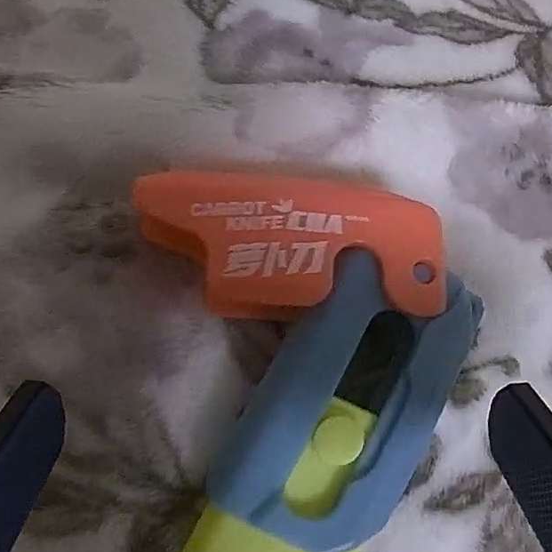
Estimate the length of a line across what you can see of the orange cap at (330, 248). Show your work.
Physical size ≈ 6.8 cm
Edge pixels: (152, 241), (444, 254)
Size in pixels = √((444 − 152)² + (254 − 241)²) = 292 px
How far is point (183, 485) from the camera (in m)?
0.114
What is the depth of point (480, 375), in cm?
12.9
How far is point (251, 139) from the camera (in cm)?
13.9
